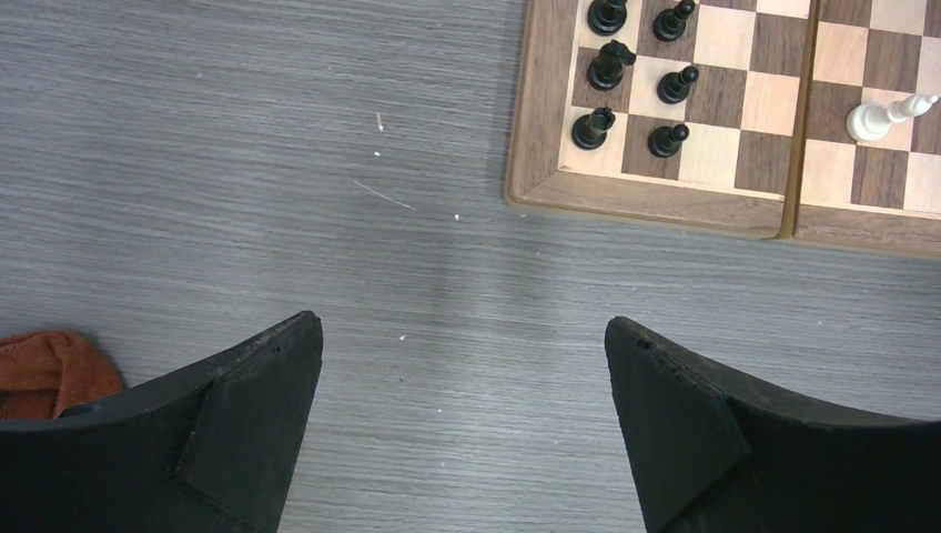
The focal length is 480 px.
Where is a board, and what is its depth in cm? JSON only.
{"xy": [870, 182], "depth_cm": 24.8}
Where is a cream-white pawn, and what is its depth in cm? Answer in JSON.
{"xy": [870, 119], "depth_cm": 24.3}
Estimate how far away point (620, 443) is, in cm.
27.1
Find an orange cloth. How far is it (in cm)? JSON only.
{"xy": [57, 374], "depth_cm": 23.9}
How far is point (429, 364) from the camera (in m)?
0.265
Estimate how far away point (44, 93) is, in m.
0.255
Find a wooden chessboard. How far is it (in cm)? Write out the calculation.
Location: (724, 188)
Edges: (516, 109), (845, 121)
Size in pixels = sqrt((845 - 516)^2 + (121 - 109)^2) = 329 px
Actual size: about 17.2 cm
Depth = focal length * actual size / size in pixels = 480 * 17.2 / 329 = 25.1 cm
